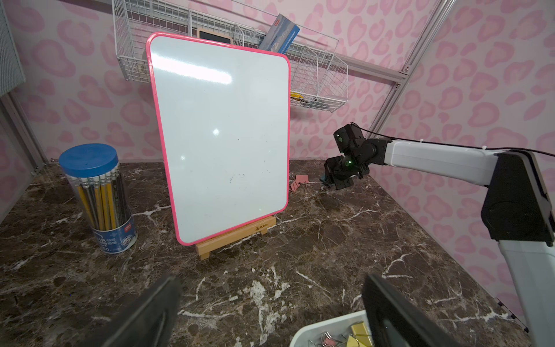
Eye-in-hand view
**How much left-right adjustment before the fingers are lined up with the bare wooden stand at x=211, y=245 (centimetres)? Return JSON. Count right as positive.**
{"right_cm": -12.1}

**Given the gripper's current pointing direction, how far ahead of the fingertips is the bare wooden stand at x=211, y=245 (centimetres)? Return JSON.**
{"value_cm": 22.6}

